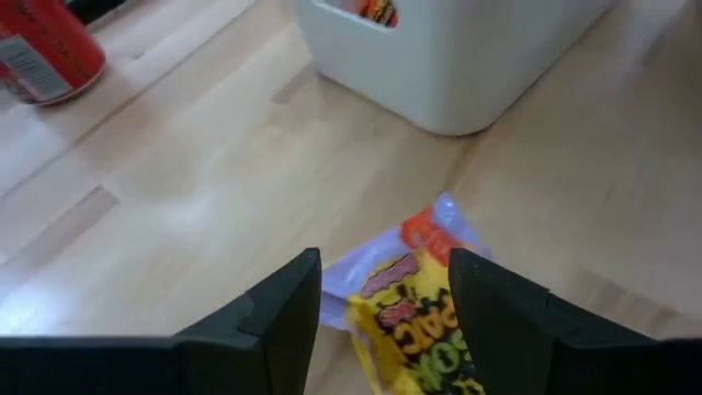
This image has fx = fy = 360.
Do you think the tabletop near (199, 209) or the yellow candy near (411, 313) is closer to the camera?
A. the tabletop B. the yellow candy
B
